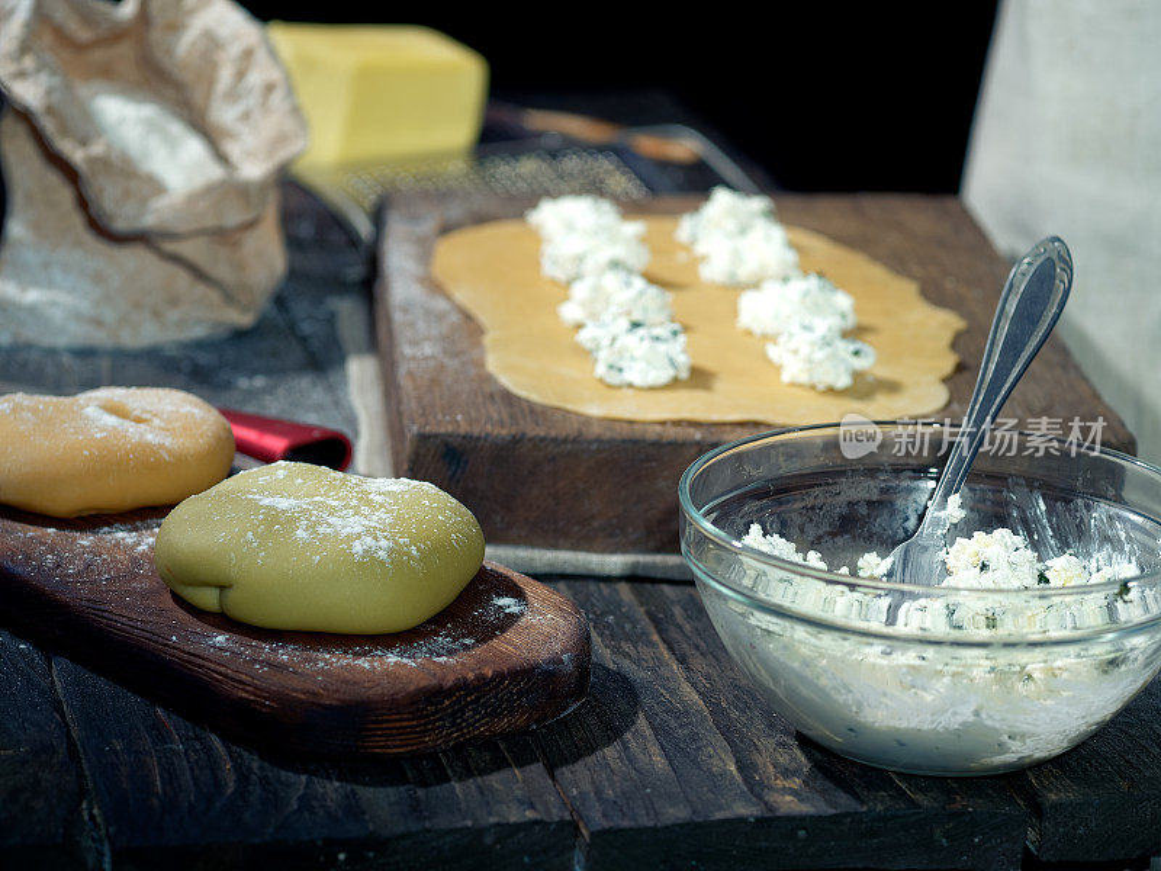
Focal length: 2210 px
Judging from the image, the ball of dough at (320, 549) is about 10.2 centimetres long.
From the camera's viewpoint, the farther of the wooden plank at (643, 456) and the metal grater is the metal grater.
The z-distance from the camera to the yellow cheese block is 124.4 centimetres.
